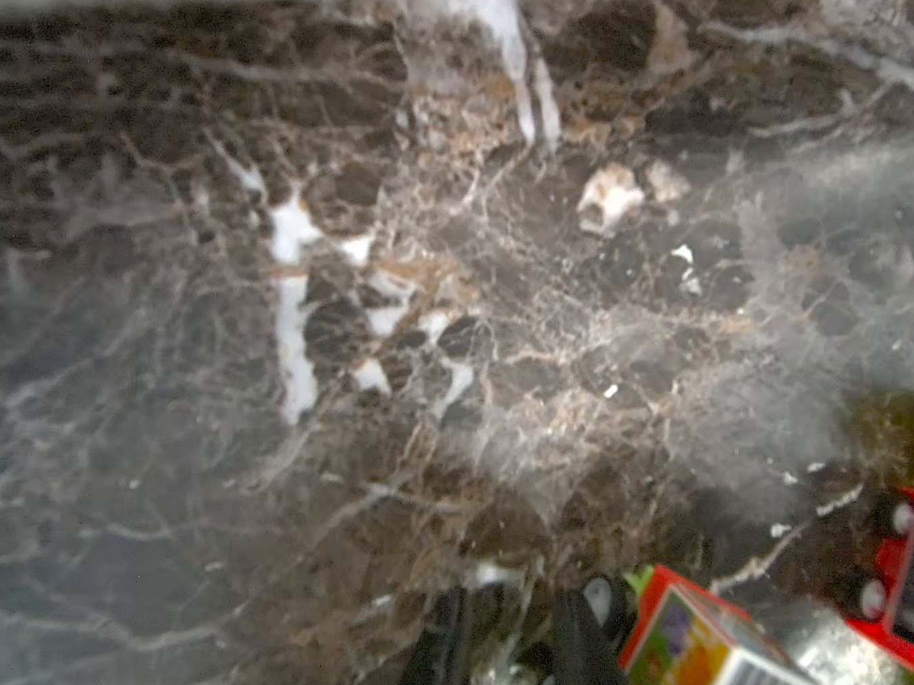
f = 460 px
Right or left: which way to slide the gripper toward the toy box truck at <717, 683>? Right.
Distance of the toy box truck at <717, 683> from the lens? Approx. 7.1 cm.
